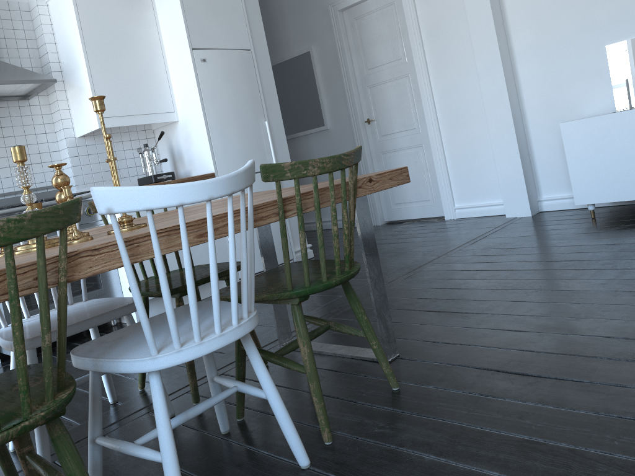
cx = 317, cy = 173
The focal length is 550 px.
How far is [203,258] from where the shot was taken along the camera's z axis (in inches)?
153

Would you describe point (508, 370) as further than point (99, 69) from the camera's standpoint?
No

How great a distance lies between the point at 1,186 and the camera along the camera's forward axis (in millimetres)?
3772

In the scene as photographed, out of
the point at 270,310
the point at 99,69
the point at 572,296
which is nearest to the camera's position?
the point at 572,296

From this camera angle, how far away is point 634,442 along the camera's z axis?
1296 millimetres

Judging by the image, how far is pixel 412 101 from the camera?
550 cm

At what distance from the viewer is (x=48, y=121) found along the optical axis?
4052mm

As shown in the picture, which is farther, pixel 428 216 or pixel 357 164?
pixel 428 216

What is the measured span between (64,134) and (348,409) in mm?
3140

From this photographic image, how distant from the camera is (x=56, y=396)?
1091mm

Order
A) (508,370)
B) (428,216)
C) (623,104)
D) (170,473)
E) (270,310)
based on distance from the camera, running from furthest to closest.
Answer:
1. (428,216)
2. (623,104)
3. (270,310)
4. (508,370)
5. (170,473)

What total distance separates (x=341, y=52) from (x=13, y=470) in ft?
16.3

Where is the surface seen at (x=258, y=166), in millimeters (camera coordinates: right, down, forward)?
(-469, -52, 4322)

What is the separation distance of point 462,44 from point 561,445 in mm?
4146

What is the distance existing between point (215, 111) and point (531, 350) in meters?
2.87

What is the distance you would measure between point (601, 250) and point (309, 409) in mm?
2072

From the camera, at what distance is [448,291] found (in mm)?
2864

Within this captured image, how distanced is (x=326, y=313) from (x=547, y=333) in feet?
3.89

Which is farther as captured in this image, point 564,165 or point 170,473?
point 564,165

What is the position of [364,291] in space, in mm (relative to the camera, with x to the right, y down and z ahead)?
(277, 693, 3187)

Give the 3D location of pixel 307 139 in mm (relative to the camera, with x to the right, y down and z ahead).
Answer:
(-121, -401, 6478)

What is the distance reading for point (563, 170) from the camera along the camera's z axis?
455 cm

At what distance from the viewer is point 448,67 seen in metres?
5.12
